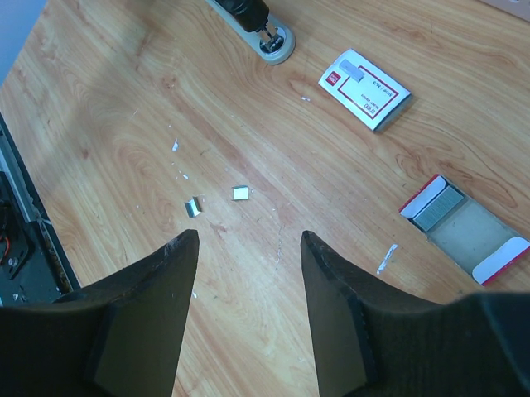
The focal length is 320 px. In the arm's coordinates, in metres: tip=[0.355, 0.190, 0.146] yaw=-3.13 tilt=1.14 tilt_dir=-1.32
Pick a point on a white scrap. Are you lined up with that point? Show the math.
White scrap: pixel (394, 246)
Where the gripper would land if it went straight down: (329, 250)
Gap right in the image ≈ 0.050 m
Gap up in the image ≈ 0.001 m
Image right, in the arm's axes = (cos(yaw), sin(yaw)) = (cos(-3.13), sin(-3.13)) = (-1.000, -0.012)
Image up, in the arm's axes = (-sin(yaw), cos(yaw)) = (0.012, -1.000)
Move = gap right × image right + gap up × image up = 0.050 × (-1.000, -0.012) + 0.001 × (0.012, -1.000) = (-0.050, -0.002) m
Goal = tip + move = (0.355, 0.190) + (-0.050, -0.002) = (0.305, 0.188) m
Distance to move = √((-0.050)² + (-0.002)²) = 0.050 m
Lined up (within 0.02 m)? 0.050 ≥ 0.02, so no
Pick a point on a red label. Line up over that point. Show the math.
Red label: pixel (334, 78)
Where the gripper would land if it went straight down: (329, 250)
Gap right in the image ≈ 0.016 m
Gap up in the image ≈ 0.142 m
Image right, in the arm's axes = (cos(yaw), sin(yaw)) = (cos(-3.13), sin(-3.13)) = (-1.000, -0.012)
Image up, in the arm's axes = (-sin(yaw), cos(yaw)) = (0.012, -1.000)
Move = gap right × image right + gap up × image up = 0.016 × (-1.000, -0.012) + 0.142 × (0.012, -1.000) = (-0.014, -0.142) m
Goal = tip + move = (0.355, 0.190) + (-0.014, -0.142) = (0.341, 0.048) m
Distance to move = √((-0.014)² + (-0.142)²) = 0.143 m
Lined up to begin with (within 0.02 m)? 0.143 ≥ 0.02, so no
